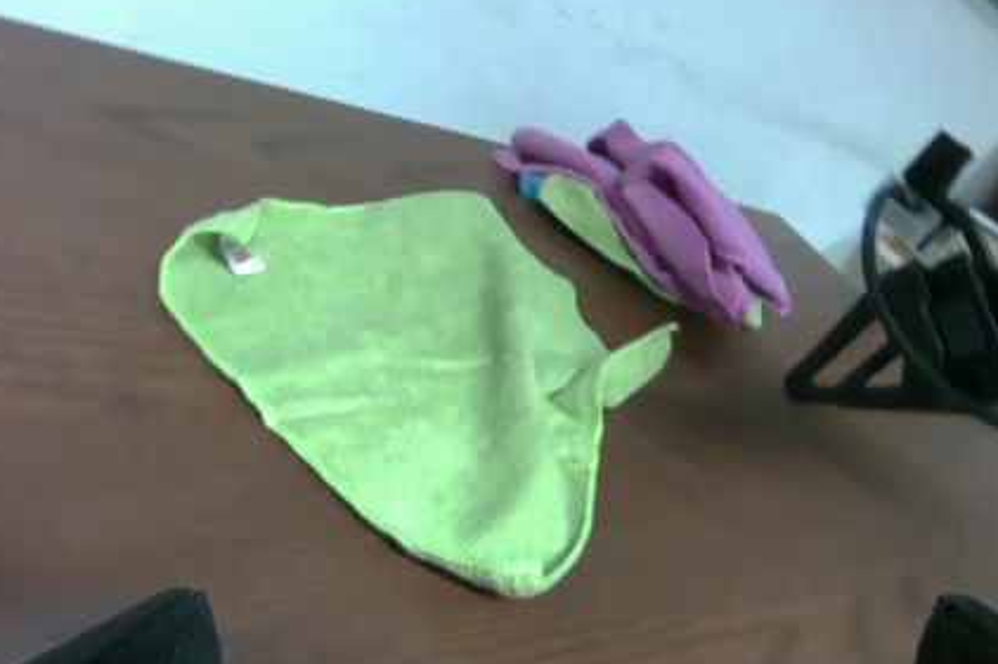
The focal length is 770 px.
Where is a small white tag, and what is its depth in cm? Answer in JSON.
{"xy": [240, 256], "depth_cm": 41.4}
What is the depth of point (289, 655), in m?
0.274
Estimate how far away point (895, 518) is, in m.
0.587
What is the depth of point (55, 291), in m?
0.344
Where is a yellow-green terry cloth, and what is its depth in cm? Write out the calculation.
Pixel: (393, 332)
Edges: (213, 215), (595, 477)
Size in pixels = √((595 − 213)² + (477 − 215)²) = 463 px
Real size ≈ 24.6 cm
Depth = focal length × real size ÷ size in pixels = 770 × 24.6 ÷ 463 = 40.9 cm
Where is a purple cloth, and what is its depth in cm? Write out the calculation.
Pixel: (698, 249)
Edges: (631, 246), (694, 164)
Size in pixels = √((694 − 631)² + (246 − 164)²) = 103 px
Real size ≈ 8.5 cm
Depth = focal length × real size ÷ size in pixels = 770 × 8.5 ÷ 103 = 63.5 cm
